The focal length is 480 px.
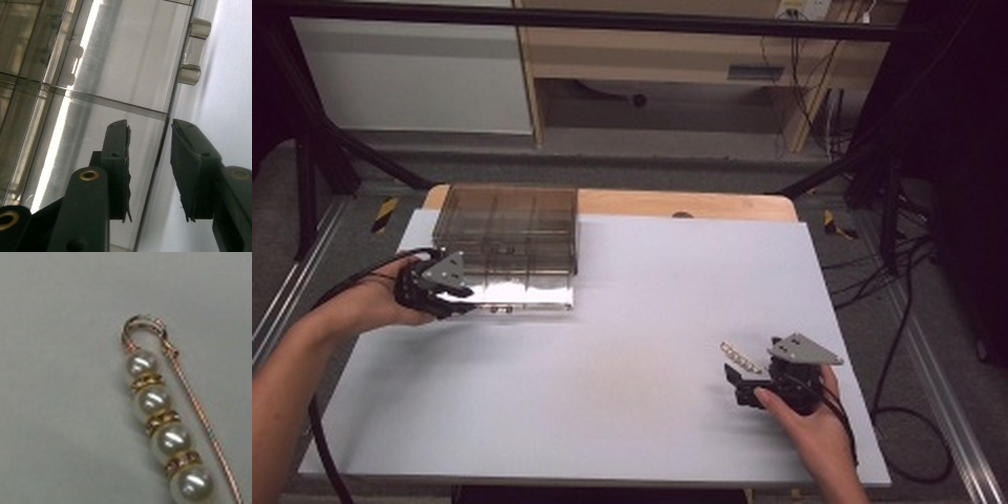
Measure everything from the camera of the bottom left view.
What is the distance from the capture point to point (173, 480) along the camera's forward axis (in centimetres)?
12.7

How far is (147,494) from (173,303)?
6.7 centimetres

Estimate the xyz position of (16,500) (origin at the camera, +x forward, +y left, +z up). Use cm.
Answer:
(12.8, 2.8, -3.1)

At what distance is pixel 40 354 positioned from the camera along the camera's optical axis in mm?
153

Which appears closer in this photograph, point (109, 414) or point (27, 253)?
point (109, 414)

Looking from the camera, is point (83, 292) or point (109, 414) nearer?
point (109, 414)

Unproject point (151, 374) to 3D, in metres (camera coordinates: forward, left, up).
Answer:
(0.143, -0.008, 0.001)

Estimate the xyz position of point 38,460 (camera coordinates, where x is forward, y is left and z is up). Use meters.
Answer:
(0.134, 0.024, -0.022)

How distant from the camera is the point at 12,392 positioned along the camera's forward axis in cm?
14.5

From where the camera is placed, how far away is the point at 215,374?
0.492 feet

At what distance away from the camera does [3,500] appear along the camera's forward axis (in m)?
0.128

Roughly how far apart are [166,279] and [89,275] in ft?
0.092

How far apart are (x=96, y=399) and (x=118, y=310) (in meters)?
0.035

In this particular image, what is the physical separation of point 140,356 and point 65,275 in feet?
0.156

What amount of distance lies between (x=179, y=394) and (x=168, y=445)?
0.021 m

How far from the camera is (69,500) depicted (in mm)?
128

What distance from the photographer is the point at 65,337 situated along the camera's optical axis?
0.157 m

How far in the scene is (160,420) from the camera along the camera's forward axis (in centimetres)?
13.6

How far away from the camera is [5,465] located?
5.23 inches

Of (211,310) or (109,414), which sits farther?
(211,310)

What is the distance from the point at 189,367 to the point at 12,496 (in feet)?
0.209
